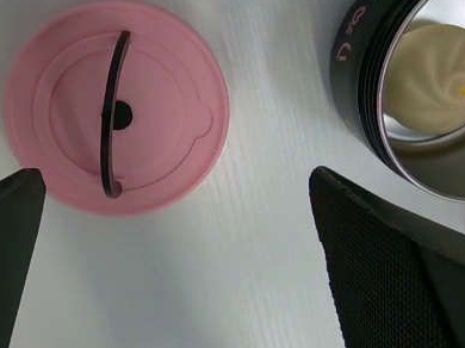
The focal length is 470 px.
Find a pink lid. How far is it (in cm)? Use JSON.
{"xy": [169, 112], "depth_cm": 25.5}
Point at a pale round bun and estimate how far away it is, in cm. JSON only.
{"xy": [442, 73], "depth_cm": 23.1}
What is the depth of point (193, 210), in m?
0.29
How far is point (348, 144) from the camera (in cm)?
28.2
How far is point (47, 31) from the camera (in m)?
0.24
